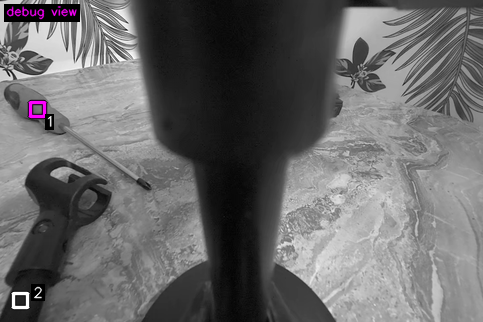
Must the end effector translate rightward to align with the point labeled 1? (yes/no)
no
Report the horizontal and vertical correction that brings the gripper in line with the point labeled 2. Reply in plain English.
Go 11.4 centimeters left and 2.1 centimeters down.
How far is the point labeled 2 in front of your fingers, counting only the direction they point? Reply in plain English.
1.1 centimeters or so.
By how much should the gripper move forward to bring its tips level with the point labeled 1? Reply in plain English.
Around 19.7 centimeters forward.
